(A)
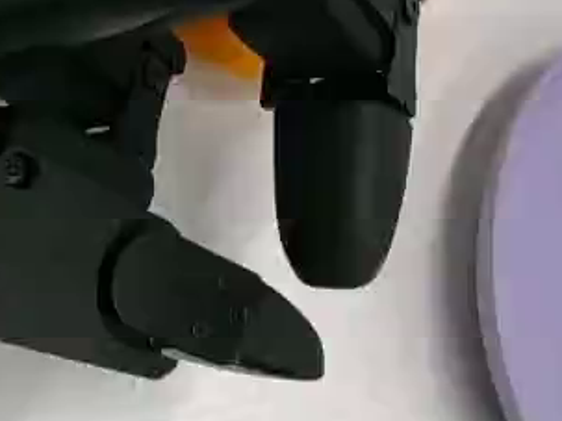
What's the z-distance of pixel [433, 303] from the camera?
23.7 cm

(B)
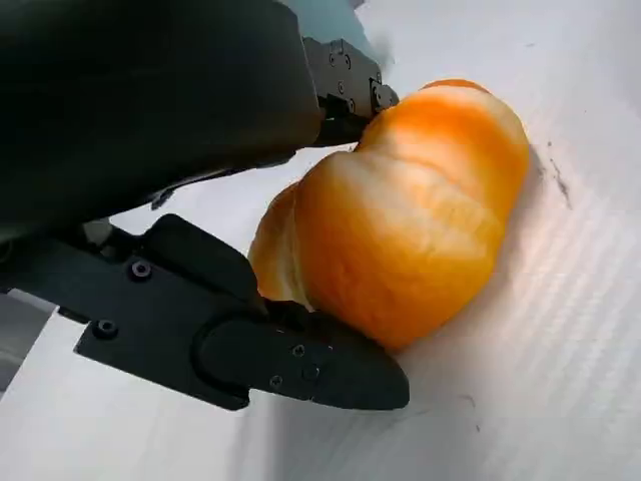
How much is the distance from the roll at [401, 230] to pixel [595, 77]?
10.0 cm

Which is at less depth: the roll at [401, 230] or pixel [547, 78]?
The roll at [401, 230]

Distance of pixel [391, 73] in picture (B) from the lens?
24.4 cm

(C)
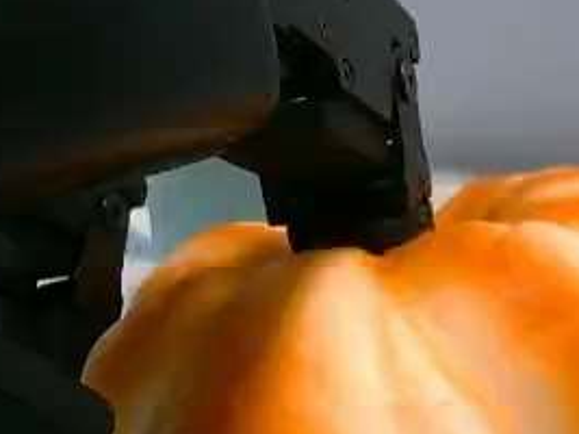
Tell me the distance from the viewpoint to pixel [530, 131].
44.1 cm

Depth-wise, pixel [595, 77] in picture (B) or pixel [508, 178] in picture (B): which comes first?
Pixel [508, 178] in picture (B)

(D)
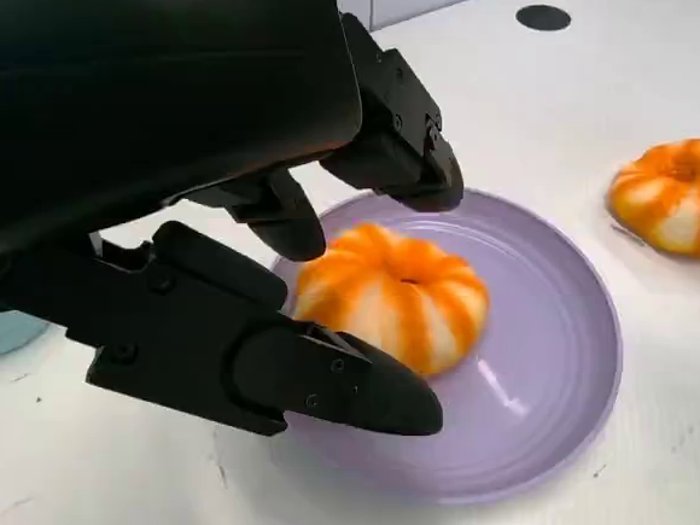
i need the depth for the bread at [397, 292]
24.6 cm

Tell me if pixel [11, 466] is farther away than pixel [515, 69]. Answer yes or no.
No

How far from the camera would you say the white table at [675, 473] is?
23.3 cm

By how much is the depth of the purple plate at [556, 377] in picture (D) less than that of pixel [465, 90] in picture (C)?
18.6 cm

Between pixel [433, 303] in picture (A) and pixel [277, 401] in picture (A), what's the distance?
6.3 cm

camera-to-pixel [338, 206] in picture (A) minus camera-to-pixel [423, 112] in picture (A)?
-11.2 cm

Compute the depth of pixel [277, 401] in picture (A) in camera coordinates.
20.7 cm

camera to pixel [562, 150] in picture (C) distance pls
43.7 cm

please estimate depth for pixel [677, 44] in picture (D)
48.1 cm

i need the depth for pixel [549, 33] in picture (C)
41.8 cm

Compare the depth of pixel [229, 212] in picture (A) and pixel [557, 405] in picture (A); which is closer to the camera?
Pixel [229, 212] in picture (A)

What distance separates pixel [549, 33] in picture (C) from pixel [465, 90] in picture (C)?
4.9 cm

